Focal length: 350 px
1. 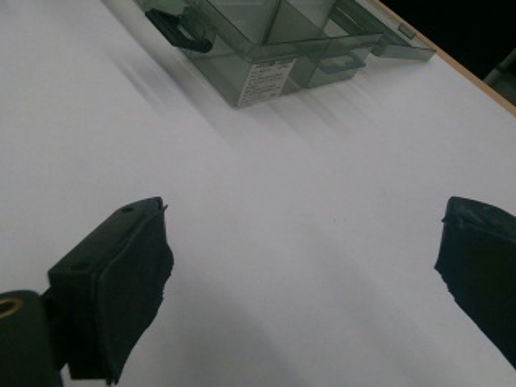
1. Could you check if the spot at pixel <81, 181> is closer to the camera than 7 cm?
no
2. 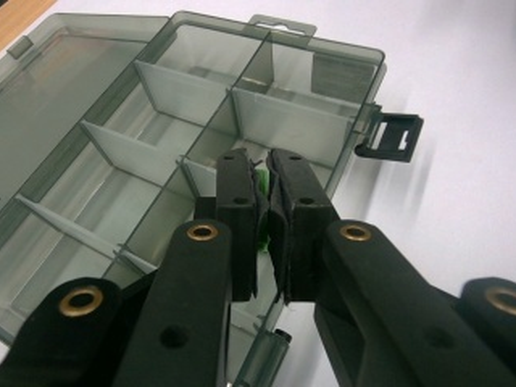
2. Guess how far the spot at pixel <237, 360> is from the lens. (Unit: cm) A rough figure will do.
15
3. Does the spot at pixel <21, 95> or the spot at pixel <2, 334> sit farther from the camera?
spot at pixel <21, 95>
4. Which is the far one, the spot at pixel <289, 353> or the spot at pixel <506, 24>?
spot at pixel <506, 24>
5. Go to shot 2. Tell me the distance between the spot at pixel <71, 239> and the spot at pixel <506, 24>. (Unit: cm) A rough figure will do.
31
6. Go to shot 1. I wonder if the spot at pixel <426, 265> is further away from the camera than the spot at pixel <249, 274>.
yes
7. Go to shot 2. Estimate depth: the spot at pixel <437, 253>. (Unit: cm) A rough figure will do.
17
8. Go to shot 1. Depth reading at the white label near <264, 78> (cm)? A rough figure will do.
20
